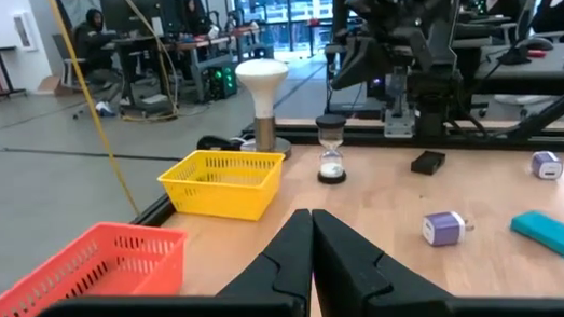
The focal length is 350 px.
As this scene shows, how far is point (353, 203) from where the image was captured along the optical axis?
0.48 m

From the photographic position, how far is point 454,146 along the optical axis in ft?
2.07

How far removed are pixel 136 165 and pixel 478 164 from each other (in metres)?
2.66

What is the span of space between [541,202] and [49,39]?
247.73 inches

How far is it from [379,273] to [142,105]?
4.30 meters

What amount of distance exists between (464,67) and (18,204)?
106.21 inches

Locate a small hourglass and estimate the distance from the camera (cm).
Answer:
[330,164], 54.8 cm

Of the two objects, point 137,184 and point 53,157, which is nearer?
point 137,184

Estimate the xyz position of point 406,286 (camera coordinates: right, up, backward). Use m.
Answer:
(0.022, -0.022, -0.061)

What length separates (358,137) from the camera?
2.236 ft

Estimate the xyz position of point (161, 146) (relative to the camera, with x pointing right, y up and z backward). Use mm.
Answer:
(-1089, 112, -3128)

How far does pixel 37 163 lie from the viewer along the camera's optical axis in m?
2.98

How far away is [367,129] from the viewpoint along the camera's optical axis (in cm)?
70.9

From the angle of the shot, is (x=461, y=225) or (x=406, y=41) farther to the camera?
(x=406, y=41)

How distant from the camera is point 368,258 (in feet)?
0.24

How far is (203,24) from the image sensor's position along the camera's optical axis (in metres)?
4.21

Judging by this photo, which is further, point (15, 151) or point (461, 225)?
point (15, 151)

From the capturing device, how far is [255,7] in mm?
4518
